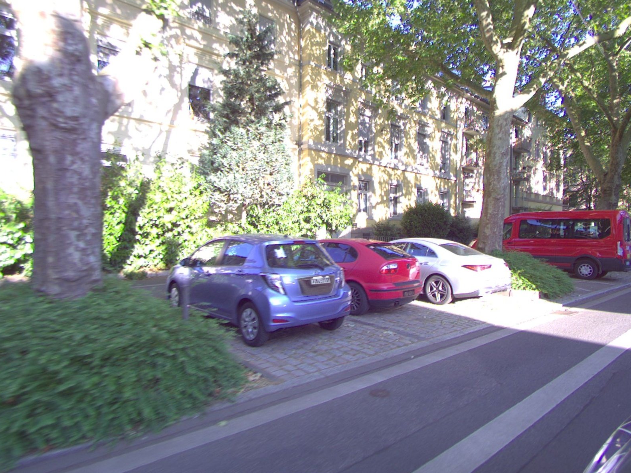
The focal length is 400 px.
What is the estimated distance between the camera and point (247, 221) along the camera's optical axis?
14989 millimetres

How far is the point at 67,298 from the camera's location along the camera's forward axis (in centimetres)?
431

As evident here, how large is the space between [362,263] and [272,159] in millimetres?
7532

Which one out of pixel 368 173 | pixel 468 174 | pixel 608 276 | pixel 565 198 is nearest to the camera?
pixel 608 276

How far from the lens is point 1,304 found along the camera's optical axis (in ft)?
12.9

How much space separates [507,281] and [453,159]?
79.2 ft

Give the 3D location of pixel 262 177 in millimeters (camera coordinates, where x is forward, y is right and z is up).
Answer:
(14035, -1900, 2020)

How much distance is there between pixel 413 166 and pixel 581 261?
46.2 ft

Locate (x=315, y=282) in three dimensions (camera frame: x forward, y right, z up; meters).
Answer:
(5.57, 0.01, -0.62)

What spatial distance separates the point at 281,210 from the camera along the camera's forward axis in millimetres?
15197

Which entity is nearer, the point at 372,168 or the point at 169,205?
the point at 169,205

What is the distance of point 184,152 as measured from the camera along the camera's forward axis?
16.2 meters

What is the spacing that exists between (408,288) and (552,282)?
16.7 ft

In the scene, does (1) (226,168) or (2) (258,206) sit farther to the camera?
(2) (258,206)

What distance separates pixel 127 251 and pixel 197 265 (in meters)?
5.58

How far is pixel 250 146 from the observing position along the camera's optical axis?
45.1 feet

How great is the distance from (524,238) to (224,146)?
12.1 metres

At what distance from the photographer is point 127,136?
48.4 ft

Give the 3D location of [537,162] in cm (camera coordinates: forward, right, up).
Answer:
(4329, 2418, 775)

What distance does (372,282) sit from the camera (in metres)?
7.28

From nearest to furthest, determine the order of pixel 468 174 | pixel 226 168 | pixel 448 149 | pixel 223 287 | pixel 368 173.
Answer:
pixel 223 287 → pixel 226 168 → pixel 368 173 → pixel 448 149 → pixel 468 174

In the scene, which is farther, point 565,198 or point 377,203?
point 565,198

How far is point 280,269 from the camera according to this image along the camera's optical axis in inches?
210
